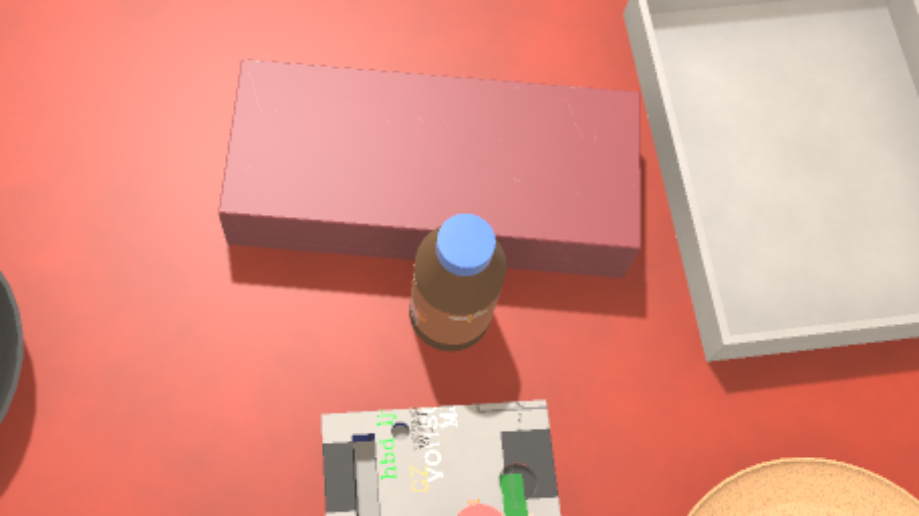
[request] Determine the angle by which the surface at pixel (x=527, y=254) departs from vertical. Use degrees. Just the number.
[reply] 0
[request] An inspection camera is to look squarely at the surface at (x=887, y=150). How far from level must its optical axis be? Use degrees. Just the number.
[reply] 90
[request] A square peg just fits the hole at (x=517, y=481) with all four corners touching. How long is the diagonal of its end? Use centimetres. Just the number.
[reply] 2
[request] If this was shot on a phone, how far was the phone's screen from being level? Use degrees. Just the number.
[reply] 21
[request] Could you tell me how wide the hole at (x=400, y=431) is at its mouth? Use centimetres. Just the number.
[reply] 1
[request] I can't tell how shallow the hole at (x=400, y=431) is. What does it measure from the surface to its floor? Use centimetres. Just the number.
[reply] 1
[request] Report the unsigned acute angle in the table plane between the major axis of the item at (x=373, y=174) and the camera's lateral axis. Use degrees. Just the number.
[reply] 3
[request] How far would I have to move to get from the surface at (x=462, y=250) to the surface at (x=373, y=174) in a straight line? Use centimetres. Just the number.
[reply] 11
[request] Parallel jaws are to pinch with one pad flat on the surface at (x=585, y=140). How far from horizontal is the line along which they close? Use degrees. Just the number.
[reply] 90
